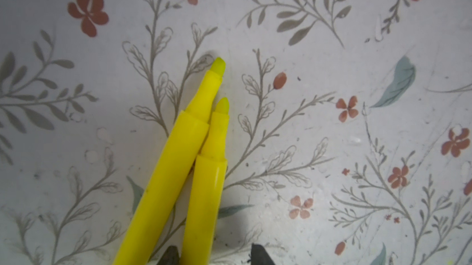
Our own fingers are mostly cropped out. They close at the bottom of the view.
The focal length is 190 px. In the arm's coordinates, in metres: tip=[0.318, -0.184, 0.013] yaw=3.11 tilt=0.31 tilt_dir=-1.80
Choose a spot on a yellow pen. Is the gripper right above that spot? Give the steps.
Yellow pen: pixel (189, 131)
Where the gripper would land: (220, 247)
Gap right in the image ≈ -0.014 m
Gap up in the image ≈ 0.059 m
Image right, in the arm's axes = (cos(yaw), sin(yaw)) = (cos(3.11), sin(3.11)) = (-1.000, 0.032)
Image up, in the arm's axes = (-sin(yaw), cos(yaw)) = (-0.032, -1.000)
Move = gap right × image right + gap up × image up = -0.014 × (-1.000, 0.032) + 0.059 × (-0.032, -1.000) = (0.012, -0.059) m
New position = tip + move = (0.318, -0.184) + (0.012, -0.059) = (0.330, -0.243) m
Distance to move = √(0.012² + (-0.059)²) = 0.060 m
Lined up (within 0.02 m)? 0.060 ≥ 0.02, so no
